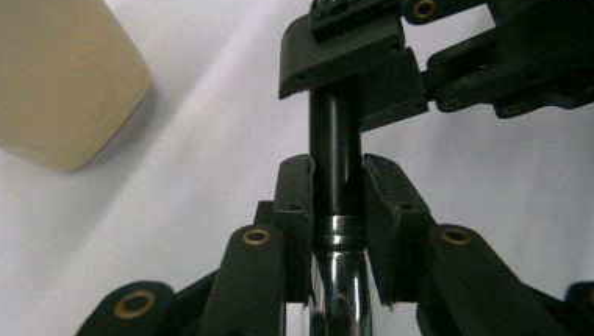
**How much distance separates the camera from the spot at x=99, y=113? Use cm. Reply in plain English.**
Close to 17.8 centimeters.

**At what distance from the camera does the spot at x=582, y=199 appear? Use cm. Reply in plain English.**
It's about 17.8 centimeters away.

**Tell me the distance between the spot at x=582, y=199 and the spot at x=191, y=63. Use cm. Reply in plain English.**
Around 24.0 centimeters.

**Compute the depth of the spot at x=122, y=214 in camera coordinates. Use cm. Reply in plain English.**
Maybe 18.7 centimeters.

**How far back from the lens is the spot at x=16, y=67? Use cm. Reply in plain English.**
13.2 centimeters or so.

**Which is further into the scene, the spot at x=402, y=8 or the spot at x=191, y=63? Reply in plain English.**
It would be the spot at x=191, y=63.

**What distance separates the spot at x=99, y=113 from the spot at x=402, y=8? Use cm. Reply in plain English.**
Close to 16.0 centimeters.

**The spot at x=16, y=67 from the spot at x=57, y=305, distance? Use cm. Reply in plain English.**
11.6 centimeters

